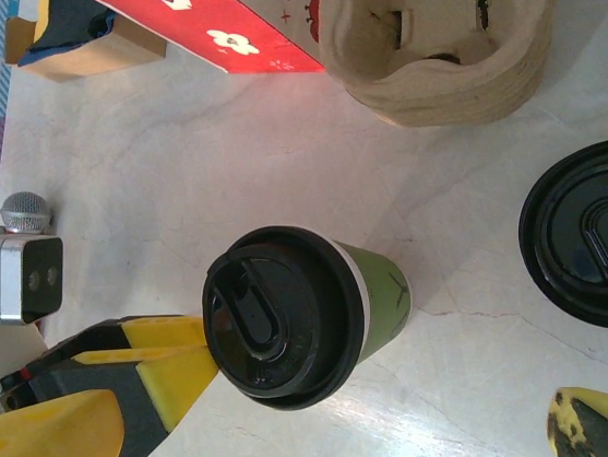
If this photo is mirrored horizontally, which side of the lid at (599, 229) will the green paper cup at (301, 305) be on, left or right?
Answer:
right
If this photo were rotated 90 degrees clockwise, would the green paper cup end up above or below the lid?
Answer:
above
